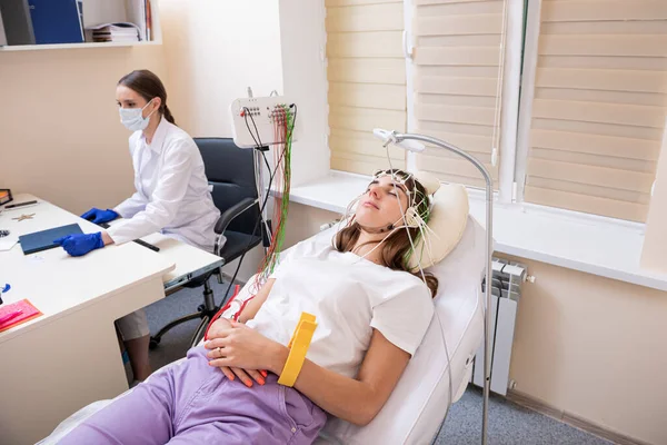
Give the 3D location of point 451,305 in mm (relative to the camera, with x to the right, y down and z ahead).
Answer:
(340, 238, 1438)

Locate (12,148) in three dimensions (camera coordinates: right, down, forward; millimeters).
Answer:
(-1532, -353, 2393)

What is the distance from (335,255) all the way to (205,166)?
121 centimetres

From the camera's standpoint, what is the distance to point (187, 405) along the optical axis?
116 cm

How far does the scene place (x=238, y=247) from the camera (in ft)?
7.32

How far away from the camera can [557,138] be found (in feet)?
6.22

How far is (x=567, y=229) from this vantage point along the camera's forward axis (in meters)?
1.90

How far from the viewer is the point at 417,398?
1.19m

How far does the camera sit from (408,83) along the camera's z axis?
2227mm

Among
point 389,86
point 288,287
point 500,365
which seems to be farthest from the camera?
point 389,86

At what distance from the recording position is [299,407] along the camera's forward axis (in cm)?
114

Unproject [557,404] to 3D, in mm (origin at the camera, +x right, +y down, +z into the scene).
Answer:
(857, 695, 1916)

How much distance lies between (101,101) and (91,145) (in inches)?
9.3

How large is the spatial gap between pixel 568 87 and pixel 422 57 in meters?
0.60

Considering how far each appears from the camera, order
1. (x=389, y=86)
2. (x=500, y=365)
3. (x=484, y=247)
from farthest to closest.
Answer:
(x=389, y=86) → (x=500, y=365) → (x=484, y=247)

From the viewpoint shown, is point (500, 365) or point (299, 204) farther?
point (299, 204)

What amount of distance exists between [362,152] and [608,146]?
1116 mm

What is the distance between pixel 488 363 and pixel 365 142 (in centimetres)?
140

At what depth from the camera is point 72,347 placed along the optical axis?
4.66ft

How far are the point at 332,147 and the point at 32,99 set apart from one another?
1.48 metres

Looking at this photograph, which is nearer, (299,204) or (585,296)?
(585,296)

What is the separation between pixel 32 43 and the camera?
218 centimetres

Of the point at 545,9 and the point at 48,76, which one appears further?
the point at 48,76
